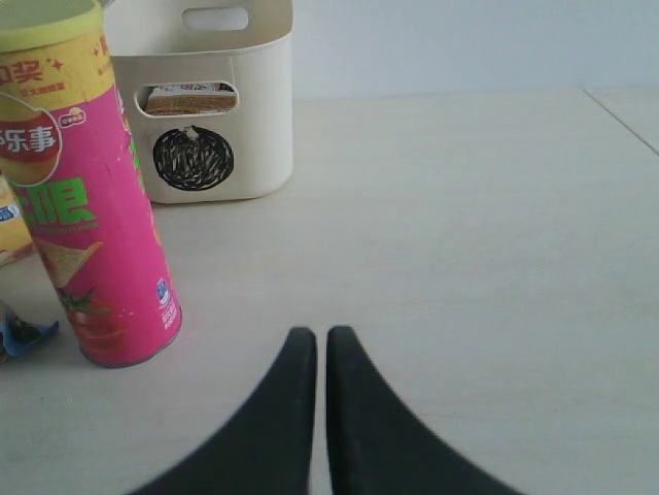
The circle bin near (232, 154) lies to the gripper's left.
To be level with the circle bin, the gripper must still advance 0.33 m.
